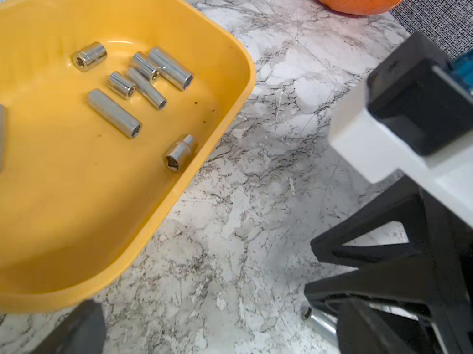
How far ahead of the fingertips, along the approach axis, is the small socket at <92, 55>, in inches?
7.9 in along the approach axis.
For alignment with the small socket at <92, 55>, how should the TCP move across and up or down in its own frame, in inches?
Move the gripper 4.1 in left and 1.2 in up.
